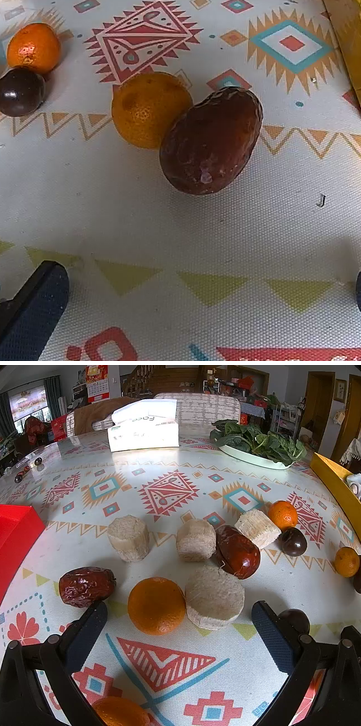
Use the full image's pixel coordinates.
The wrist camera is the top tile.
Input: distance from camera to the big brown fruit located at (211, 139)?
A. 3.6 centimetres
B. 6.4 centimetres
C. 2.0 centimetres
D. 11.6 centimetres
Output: D
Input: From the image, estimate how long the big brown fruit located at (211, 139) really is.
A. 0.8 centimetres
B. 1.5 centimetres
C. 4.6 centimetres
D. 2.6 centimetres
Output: C
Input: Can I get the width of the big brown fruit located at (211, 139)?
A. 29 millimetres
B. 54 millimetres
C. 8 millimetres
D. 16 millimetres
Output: A
